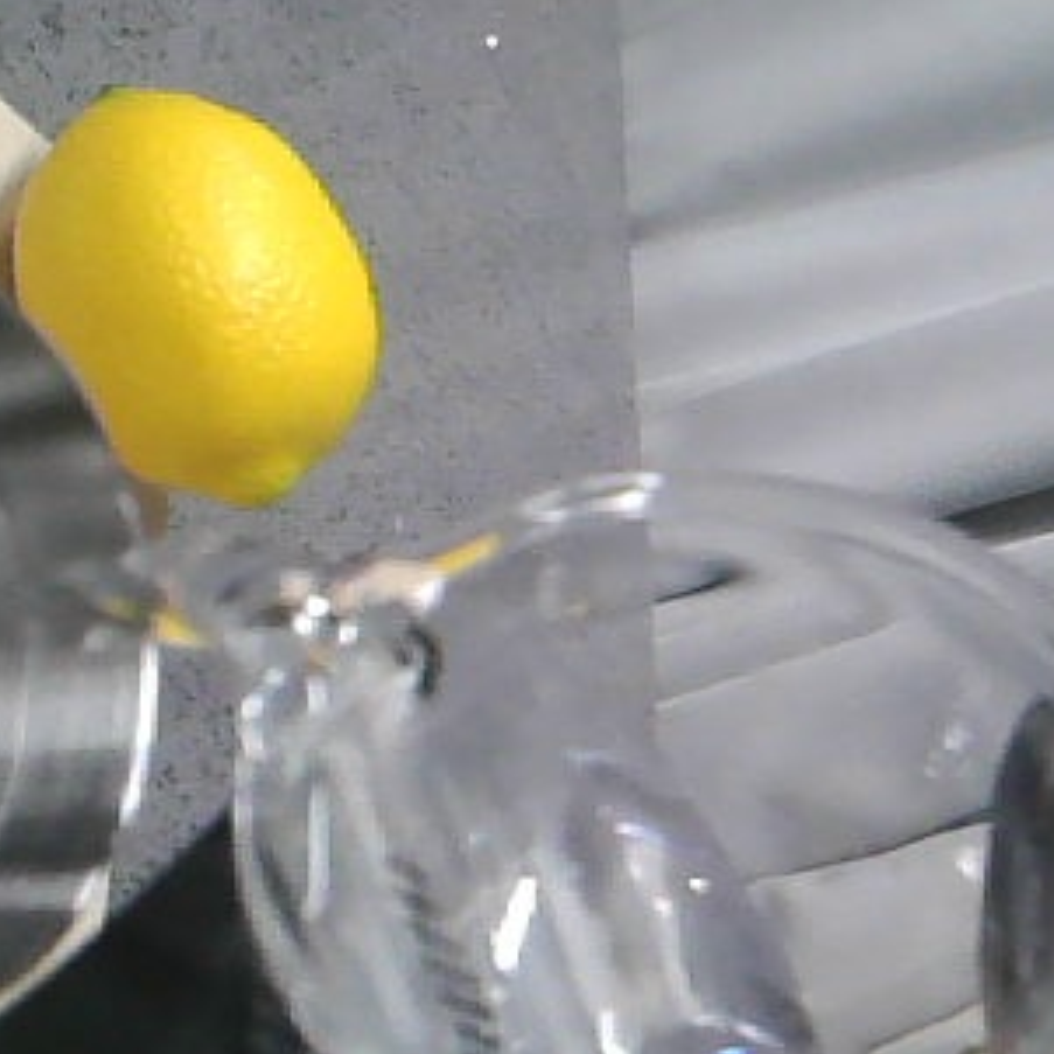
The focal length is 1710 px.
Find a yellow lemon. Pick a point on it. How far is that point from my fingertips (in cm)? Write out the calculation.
Where the fingertips would meet: at (723, 840), depth ~ 11.7 cm
Yellow lemon: at (190, 271), depth ~ 32.0 cm
Ahead = object depth - fingertip depth = 32.0 - 11.7 = 20.3 cm
Right of the fingertips ~ -9.8 cm
Down from the fingertips ~ -5.1 cm
Total distance = sqrt(ahead**2 + right**2 + down**2) = sqrt(20.3**2 + (-9.8)**2 + (-5.1)**2) = 23.1 cm
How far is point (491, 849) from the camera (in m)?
0.115
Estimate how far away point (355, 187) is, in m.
0.547
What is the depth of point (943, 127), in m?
0.786
